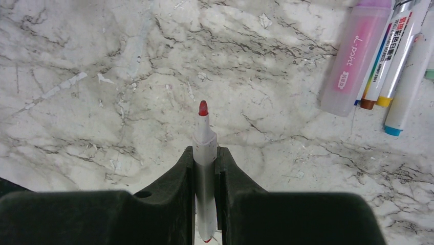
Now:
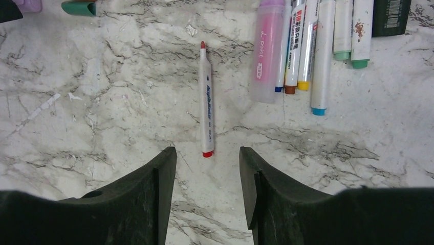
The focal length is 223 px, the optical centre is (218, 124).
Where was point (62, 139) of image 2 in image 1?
[83, 125]
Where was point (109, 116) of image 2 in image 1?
[145, 106]
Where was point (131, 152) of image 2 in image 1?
[166, 149]
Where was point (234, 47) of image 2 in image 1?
[312, 47]
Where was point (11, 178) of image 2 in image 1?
[13, 162]
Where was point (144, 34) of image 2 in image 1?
[205, 17]
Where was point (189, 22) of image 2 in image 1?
[264, 10]
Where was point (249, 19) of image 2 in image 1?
[337, 18]
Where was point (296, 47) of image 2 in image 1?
[388, 58]
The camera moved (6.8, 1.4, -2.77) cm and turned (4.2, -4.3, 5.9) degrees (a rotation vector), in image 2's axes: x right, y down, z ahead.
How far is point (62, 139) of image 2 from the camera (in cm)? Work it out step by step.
In image 1: (83, 125)
Lens distortion: small
With the camera's turn undone = (83, 125) rotated by (-4.2, 4.3, -5.9) degrees = (106, 154)
Shift in x = 106 - 62 = 44 px
Pixels from centre = 106 - 218 = -112 px
Depth = (focal length * move right - pixels from centre * move ahead) / shift = (223 * 6.8 - (-112) * (-2.77)) / 44 = (1516.4 - 310.24) / 44 = 1206.16 / 44 = 27.4 cm
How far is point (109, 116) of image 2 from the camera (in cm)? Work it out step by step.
In image 1: (145, 106)
Lens distortion: small
With the camera's turn undone = (145, 106) rotated by (-4.2, 4.3, -5.9) degrees = (163, 129)
Shift in x = 163 - 109 = 54 px
Pixels from centre = 163 - 218 = -55 px
Depth = (focal length * move right - pixels from centre * move ahead) / shift = (223 * 6.8 - (-55) * (-2.77)) / 54 = (1516.4 - 152.35) / 54 = 1364.05 / 54 = 25.3 cm
